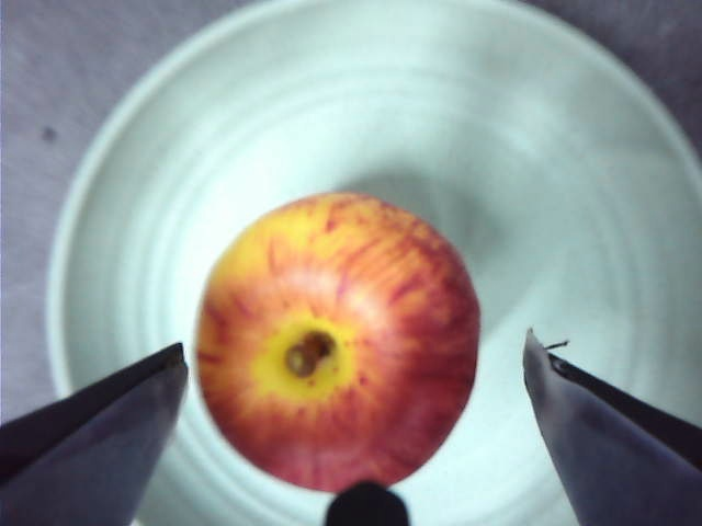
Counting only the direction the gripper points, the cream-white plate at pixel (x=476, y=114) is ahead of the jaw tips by 5.0 cm.
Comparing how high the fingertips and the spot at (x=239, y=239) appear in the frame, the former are lower.
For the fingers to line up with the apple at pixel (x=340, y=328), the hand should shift 0.4 cm left.
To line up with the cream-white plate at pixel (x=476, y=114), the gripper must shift right.
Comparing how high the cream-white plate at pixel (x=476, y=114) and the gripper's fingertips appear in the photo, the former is higher.
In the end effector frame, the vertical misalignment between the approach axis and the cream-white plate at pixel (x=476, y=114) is 5.9 cm up.
